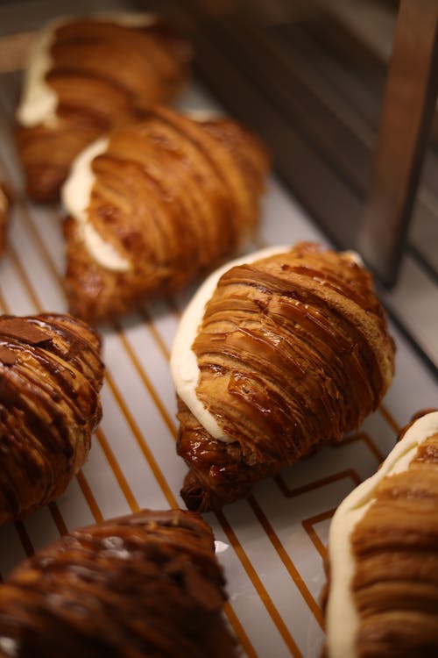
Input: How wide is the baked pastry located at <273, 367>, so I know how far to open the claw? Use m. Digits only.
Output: 0.090
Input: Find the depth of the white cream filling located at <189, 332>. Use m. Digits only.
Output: 0.574
